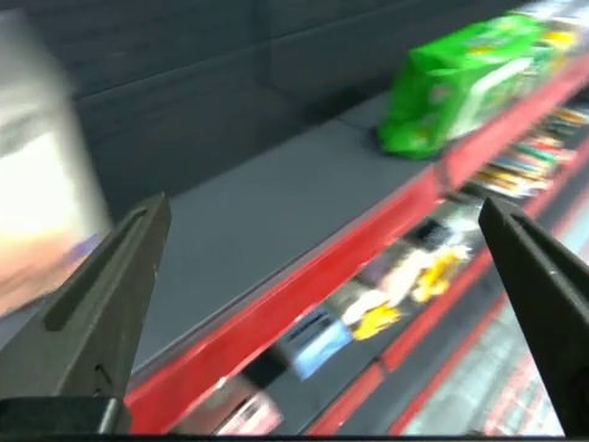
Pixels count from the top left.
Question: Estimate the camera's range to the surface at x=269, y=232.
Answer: Depth: 36.6 centimetres.

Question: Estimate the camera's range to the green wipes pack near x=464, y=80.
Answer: Depth: 37.6 centimetres.

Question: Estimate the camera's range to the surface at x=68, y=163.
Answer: Depth: 28.4 centimetres.

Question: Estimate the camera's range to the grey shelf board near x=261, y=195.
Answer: Depth: 40.7 centimetres.

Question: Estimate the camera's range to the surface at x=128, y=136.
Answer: Depth: 50.0 centimetres.

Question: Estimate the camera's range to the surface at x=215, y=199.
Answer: Depth: 40.8 centimetres.

